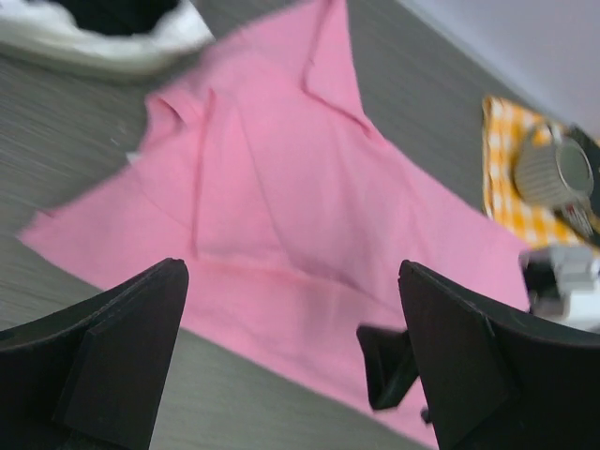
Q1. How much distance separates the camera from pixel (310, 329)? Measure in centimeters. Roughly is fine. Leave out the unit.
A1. 41

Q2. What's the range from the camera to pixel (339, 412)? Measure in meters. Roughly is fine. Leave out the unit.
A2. 0.41

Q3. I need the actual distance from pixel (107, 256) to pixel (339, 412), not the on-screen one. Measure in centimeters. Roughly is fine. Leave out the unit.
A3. 30

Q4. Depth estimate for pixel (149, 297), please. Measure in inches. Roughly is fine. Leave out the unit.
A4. 4

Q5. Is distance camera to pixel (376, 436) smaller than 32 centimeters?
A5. No

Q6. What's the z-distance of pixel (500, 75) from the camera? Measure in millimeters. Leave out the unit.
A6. 627

